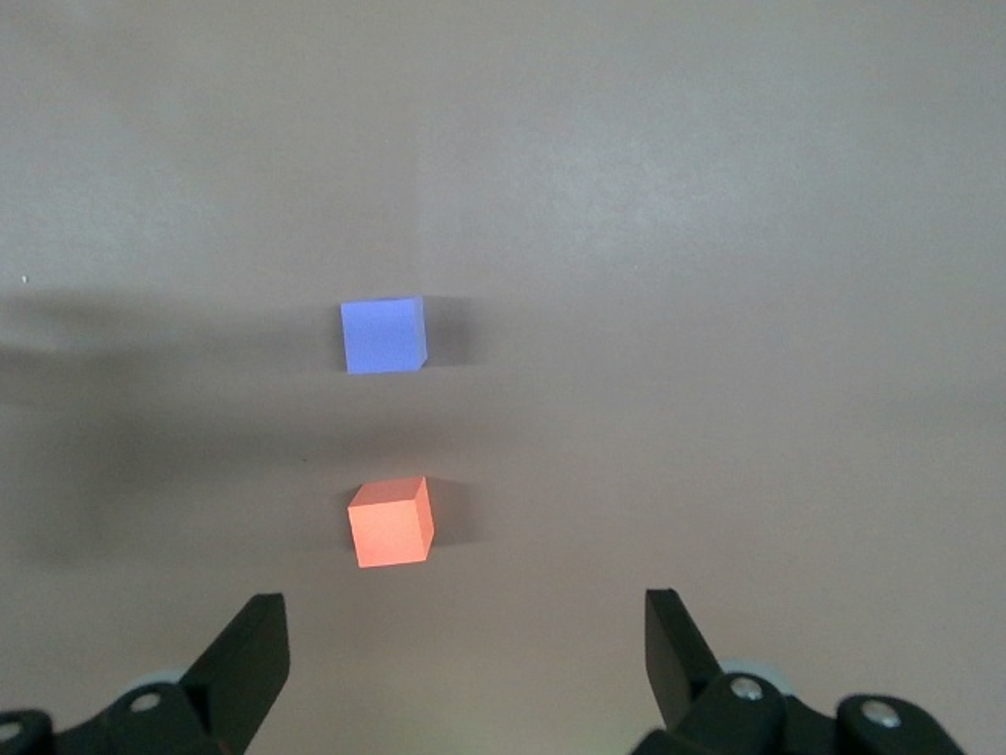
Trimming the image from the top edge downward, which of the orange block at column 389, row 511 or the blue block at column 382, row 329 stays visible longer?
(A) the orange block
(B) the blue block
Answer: A
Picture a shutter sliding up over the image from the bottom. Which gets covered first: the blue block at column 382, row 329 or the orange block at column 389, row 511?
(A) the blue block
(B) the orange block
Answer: B
